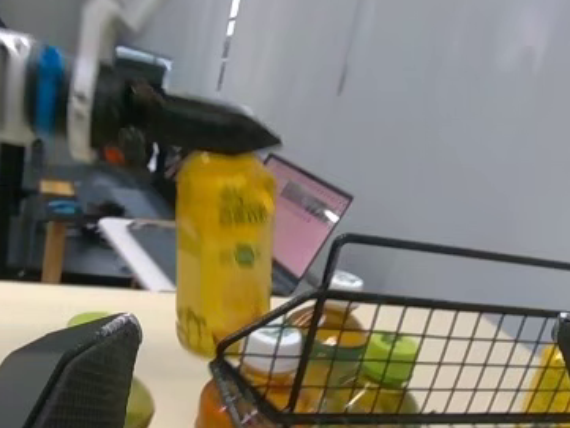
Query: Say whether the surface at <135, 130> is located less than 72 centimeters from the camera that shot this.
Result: yep
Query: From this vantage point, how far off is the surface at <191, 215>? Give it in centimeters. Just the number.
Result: 33.3
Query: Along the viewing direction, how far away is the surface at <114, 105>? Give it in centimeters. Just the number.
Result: 34.9
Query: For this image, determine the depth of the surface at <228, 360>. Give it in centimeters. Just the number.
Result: 27.3
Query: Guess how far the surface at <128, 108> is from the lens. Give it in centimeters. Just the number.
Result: 35.2
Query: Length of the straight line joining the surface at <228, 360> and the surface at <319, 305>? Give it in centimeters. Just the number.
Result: 5.5
